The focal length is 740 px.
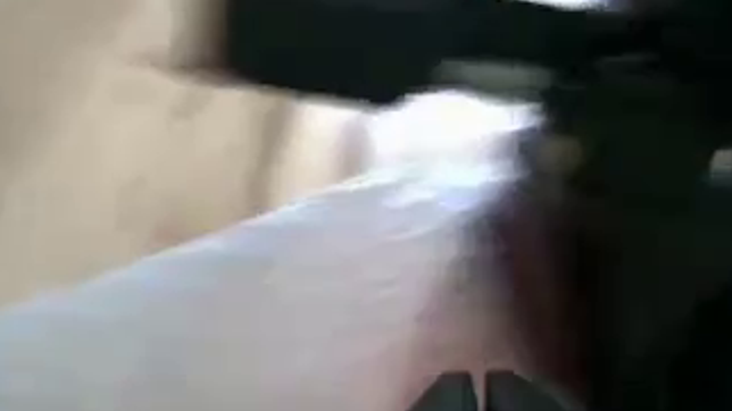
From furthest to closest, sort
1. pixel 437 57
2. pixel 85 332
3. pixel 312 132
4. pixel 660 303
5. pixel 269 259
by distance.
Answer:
pixel 312 132 → pixel 269 259 → pixel 85 332 → pixel 660 303 → pixel 437 57

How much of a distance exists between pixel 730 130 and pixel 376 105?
63 millimetres

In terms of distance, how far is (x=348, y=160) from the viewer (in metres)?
0.31

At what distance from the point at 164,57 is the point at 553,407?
0.28 m

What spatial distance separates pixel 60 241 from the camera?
243 mm

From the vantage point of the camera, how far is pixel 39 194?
255 mm

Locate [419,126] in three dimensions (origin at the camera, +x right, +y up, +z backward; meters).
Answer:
(0.025, 0.036, -0.342)

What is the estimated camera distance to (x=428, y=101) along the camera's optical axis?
0.36 m

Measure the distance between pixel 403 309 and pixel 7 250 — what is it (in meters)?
0.13

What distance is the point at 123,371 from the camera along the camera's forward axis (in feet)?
0.70

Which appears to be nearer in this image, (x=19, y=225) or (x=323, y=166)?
(x=19, y=225)

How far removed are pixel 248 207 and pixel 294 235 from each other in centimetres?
2.0

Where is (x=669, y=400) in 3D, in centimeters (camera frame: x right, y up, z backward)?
(6.7, -4.3, -15.4)

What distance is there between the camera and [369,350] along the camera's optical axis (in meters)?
0.24

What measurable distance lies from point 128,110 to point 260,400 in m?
0.14

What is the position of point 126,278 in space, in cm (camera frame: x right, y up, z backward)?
(-7.6, -2.4, -23.8)

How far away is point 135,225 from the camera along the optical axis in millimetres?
256

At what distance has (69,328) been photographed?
220mm

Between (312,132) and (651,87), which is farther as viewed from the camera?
(312,132)

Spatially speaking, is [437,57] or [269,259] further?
[269,259]

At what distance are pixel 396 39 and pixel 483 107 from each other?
258 mm

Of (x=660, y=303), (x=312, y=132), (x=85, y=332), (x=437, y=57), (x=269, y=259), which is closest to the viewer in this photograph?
(x=437, y=57)

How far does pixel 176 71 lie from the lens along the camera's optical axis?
1.062 ft
